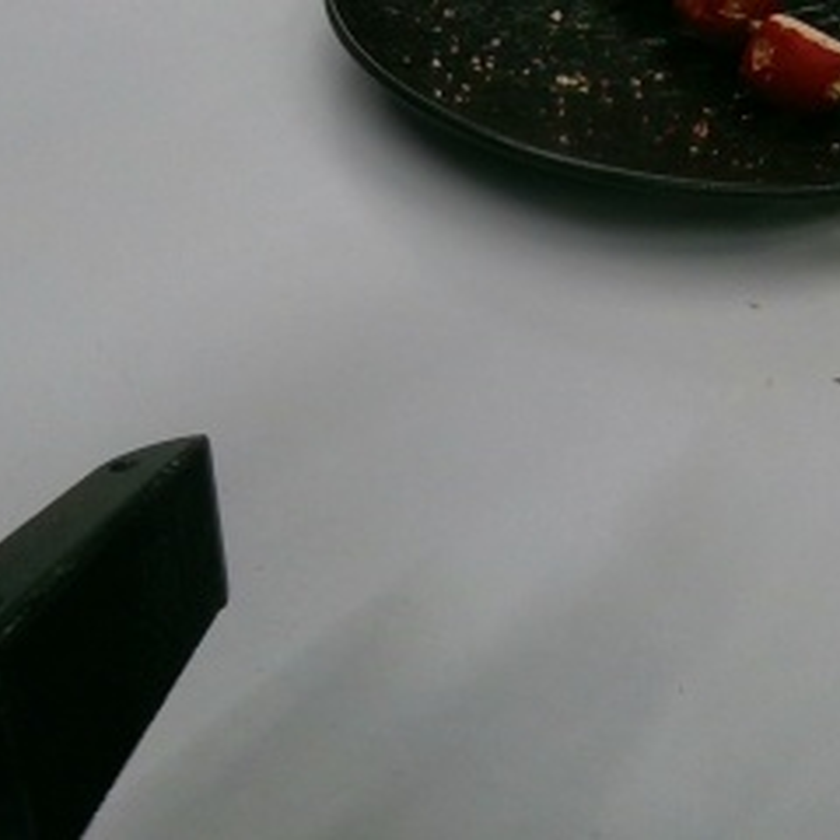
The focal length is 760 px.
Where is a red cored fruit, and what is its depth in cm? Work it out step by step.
Pixel: (803, 61)
Edges: (749, 43), (833, 85)
Size in pixels = sqrt((833 - 749)^2 + (85 - 43)^2) = 94 px
True size: about 2.5 cm
Depth = focal length * true size / size in pixels = 760 * 2.5 / 94 = 20.2 cm
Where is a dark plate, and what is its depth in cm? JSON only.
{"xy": [565, 78], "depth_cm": 21.6}
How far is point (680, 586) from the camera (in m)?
0.136
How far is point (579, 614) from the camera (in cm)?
13.2
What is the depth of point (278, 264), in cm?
18.1
